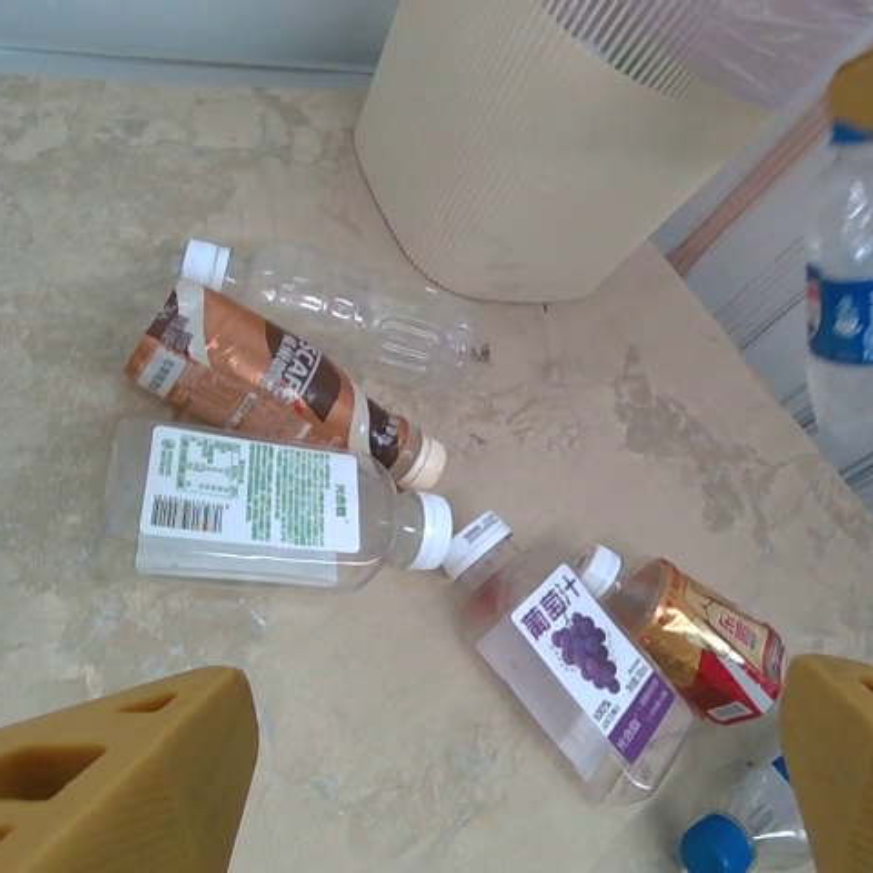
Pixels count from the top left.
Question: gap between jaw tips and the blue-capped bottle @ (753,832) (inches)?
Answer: approx 13.4 inches

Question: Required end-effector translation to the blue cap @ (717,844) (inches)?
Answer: It needs 4.0 inches right, 10.3 inches down and 6.0 inches forward.

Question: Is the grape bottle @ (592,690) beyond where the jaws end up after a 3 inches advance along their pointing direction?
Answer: yes

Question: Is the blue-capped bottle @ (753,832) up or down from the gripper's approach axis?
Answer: To aim directly at the blue-capped bottle @ (753,832), the end effector must shift, in its own frame, down.

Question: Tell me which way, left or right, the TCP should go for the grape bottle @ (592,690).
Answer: Right, no doubt.

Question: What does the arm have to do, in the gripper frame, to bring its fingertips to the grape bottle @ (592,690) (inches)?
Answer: In the end effector's own frame, reaching the grape bottle @ (592,690) takes a move of 1.6 inches right, 7.8 inches down and 7.5 inches forward.

